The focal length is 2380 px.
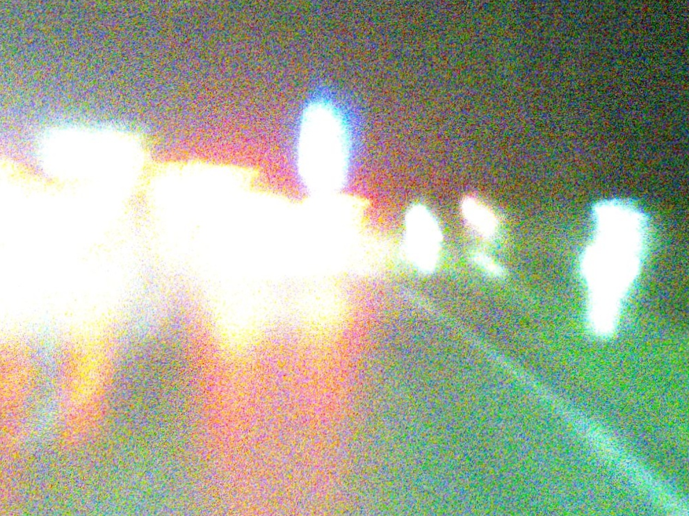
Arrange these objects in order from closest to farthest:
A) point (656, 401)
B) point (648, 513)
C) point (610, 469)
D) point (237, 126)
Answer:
point (648, 513) → point (610, 469) → point (656, 401) → point (237, 126)

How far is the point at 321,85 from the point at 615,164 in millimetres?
26786

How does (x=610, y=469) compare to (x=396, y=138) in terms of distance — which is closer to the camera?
(x=610, y=469)

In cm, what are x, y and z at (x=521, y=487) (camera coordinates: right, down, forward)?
(93, 119, 1242)

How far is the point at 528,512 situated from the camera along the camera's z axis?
37.2 feet

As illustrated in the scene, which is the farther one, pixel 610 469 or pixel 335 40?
pixel 335 40

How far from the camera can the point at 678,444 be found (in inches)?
555

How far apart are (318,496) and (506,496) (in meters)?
0.94

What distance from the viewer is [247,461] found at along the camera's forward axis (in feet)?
43.7

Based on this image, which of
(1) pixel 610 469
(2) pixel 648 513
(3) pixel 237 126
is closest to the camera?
(2) pixel 648 513

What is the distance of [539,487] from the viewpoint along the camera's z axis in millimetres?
12358

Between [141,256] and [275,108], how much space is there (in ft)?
111

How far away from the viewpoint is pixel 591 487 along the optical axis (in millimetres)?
12164

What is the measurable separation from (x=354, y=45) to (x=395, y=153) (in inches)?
134

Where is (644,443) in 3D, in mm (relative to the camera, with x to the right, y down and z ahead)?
(1786, 1097, 14143)

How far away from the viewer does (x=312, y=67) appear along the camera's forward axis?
2764 inches

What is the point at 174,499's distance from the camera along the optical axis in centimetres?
1156

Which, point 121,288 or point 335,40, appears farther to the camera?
point 335,40

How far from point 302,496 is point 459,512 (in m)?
0.91

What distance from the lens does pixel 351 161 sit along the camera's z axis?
7037cm

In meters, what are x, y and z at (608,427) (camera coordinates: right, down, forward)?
(1.69, 1.08, 15.27)

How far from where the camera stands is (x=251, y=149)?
70292 millimetres

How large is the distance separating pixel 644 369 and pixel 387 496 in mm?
8086
